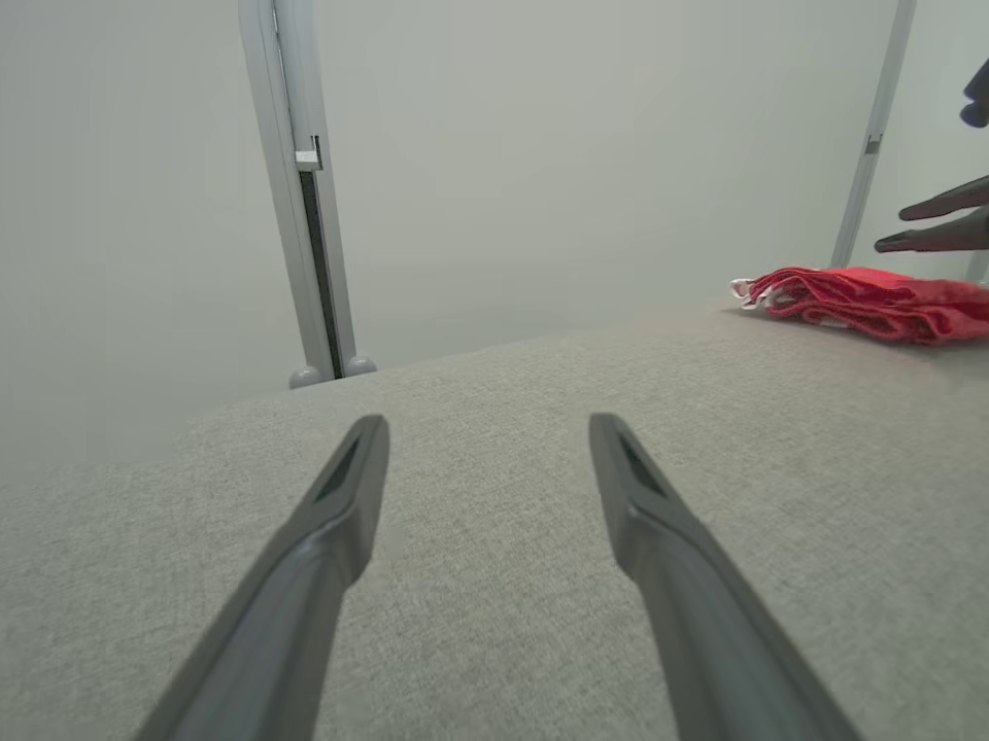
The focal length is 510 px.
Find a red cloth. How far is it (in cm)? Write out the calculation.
Location: (929, 312)
Edges: (876, 336), (885, 271)
Size in pixels = √((885 − 876)² + (336 − 271)²) = 66 px
Actual size ≈ 4.5 cm
Distance = focal length × actual size / size in pixels = 510 × 4.5 / 66 = 34.8 cm
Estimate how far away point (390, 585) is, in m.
0.17
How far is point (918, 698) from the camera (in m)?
0.13
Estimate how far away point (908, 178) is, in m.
1.02
